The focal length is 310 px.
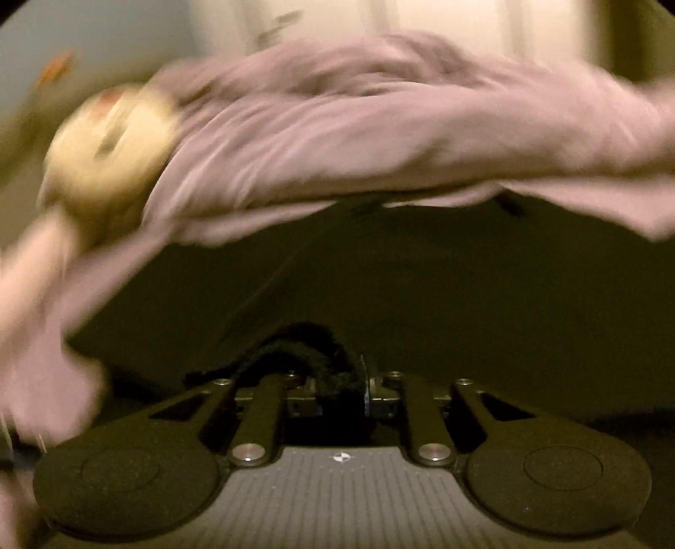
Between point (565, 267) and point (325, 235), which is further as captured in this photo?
point (325, 235)

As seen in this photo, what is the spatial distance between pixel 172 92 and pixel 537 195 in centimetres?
104.8

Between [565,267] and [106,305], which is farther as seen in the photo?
[106,305]

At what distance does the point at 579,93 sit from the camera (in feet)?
0.980

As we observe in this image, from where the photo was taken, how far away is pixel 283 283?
0.273 m

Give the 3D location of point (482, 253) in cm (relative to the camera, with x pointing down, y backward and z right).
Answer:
(-2.8, -25.4, 12.2)

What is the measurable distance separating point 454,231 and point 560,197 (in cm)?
17.2

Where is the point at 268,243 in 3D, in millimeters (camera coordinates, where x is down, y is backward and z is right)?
(-45, -327, -76)

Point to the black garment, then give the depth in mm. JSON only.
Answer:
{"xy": [421, 287], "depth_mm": 239}

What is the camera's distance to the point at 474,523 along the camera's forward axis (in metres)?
0.037

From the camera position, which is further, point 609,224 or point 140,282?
point 140,282

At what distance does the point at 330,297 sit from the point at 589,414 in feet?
0.672

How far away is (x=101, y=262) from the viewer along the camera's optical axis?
18.29 inches

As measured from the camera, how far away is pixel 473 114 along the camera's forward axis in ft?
1.079

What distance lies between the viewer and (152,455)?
0.050 metres

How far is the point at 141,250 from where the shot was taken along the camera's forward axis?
450mm

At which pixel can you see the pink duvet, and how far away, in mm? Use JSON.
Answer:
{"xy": [379, 139], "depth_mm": 371}

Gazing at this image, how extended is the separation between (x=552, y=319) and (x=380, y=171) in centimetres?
26.7

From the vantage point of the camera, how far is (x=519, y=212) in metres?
0.283
